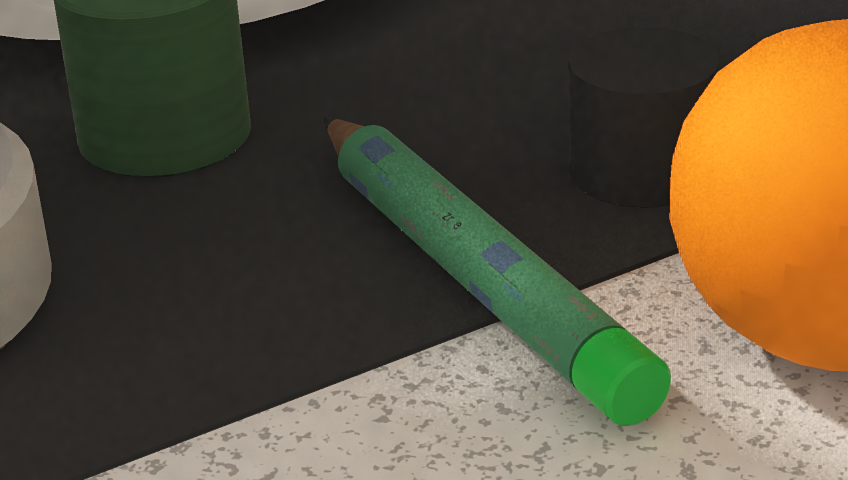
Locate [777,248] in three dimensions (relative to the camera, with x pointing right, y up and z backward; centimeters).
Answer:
(6.9, -0.2, -36.9)

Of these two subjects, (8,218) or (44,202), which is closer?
(8,218)

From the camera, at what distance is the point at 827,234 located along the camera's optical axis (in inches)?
14.33

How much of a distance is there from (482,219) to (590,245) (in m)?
0.033

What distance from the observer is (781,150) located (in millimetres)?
368

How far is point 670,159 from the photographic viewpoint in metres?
0.457

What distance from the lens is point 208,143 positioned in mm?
488

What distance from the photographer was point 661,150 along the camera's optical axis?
17.92 inches

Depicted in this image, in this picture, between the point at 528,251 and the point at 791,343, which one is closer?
the point at 791,343

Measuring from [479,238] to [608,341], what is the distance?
50mm

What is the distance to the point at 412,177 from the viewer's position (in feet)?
1.475

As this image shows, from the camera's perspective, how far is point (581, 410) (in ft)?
1.304

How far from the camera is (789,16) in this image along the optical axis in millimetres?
551

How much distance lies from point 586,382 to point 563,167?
0.106 meters

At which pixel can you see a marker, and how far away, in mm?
[504,275], 414 mm

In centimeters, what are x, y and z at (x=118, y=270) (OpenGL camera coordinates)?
(-7.3, -0.7, -45.1)

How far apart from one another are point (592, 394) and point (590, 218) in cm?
8.3

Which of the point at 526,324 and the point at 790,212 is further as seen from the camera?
the point at 526,324
